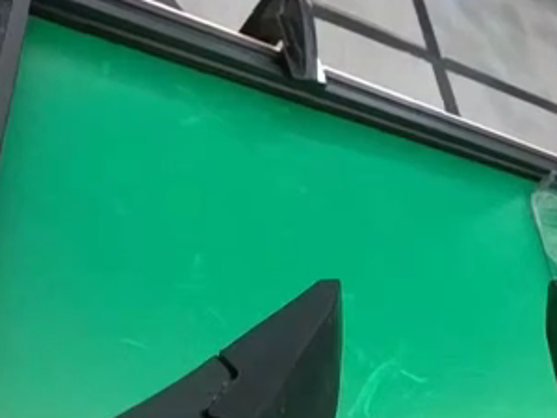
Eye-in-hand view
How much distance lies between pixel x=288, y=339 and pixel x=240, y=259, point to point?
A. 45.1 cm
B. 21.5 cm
B
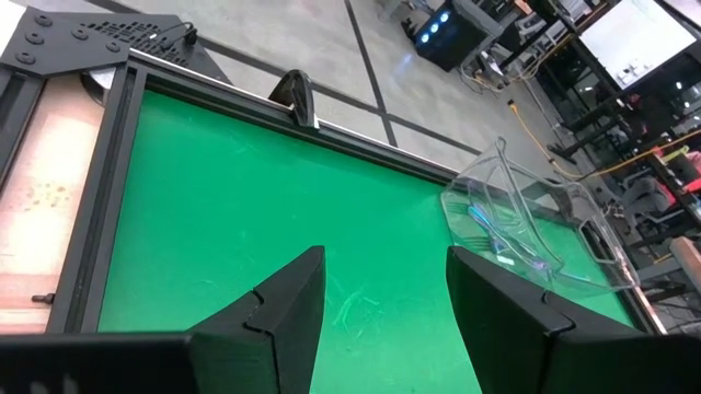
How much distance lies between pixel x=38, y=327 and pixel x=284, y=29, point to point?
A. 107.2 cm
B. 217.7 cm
B
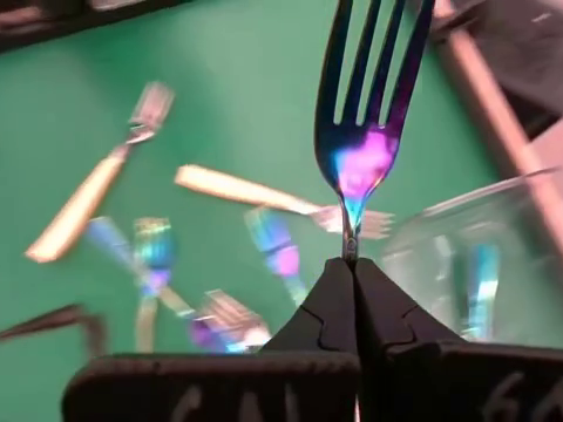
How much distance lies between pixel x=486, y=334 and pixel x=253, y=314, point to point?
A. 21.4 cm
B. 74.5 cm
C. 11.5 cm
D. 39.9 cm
A
